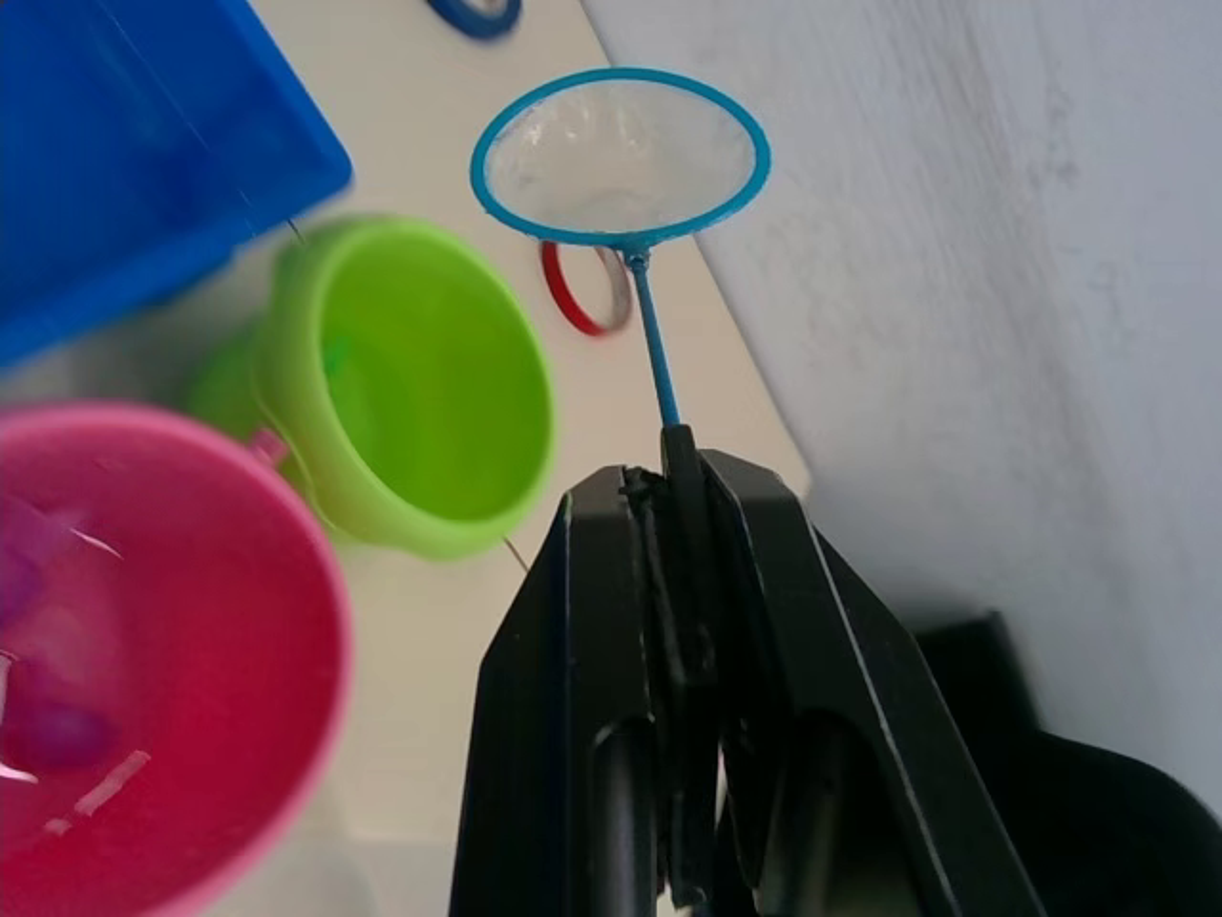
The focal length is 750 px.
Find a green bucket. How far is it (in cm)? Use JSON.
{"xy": [392, 363], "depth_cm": 30.6}
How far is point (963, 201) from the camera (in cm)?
60.7
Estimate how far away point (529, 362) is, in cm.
30.7
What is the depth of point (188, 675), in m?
0.230
